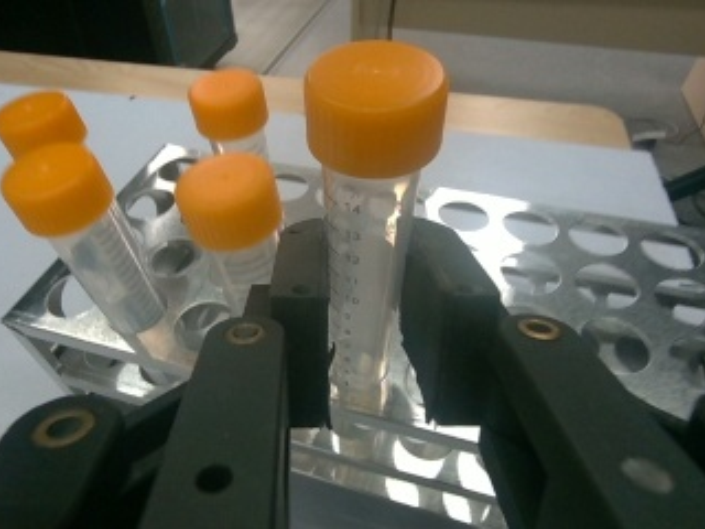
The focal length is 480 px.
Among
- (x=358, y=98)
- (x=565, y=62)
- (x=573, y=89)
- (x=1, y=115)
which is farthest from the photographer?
(x=565, y=62)

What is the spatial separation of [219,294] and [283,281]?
0.078 m

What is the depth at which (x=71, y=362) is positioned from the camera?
16.7 cm

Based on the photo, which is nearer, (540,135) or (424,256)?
(424,256)

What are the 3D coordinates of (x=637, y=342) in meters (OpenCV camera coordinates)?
(0.083, 0.023, 0.143)

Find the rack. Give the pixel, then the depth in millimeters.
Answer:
(635, 274), 159 millimeters

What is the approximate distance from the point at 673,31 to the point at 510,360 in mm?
1541

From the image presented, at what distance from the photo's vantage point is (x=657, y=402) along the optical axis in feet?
0.377

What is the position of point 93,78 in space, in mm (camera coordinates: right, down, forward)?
(-258, -186, 463)

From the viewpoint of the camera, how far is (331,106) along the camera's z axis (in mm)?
59

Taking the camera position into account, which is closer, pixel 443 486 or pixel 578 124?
pixel 443 486

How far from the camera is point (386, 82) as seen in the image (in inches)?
2.39

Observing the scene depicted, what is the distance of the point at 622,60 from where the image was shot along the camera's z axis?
6.706ft

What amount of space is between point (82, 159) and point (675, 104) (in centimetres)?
215.0

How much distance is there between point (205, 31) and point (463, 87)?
98.9 cm

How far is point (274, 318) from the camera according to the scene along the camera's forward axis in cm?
7.7

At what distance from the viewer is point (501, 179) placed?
0.315m

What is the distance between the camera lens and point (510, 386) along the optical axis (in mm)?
70
